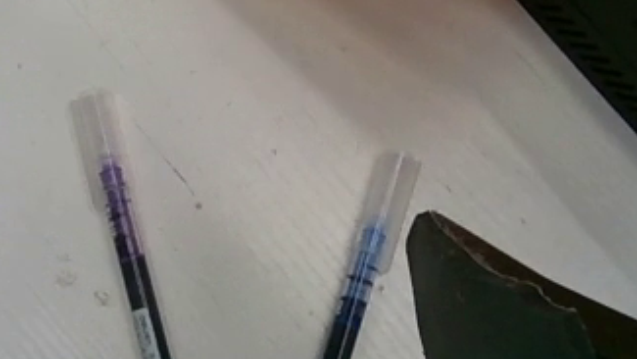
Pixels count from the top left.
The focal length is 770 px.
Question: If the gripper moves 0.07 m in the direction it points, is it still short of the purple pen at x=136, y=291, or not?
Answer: No

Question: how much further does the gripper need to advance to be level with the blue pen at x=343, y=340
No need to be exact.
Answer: About 0.03 m

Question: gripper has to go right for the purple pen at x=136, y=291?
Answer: No

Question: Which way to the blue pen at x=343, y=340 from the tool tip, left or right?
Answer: Right

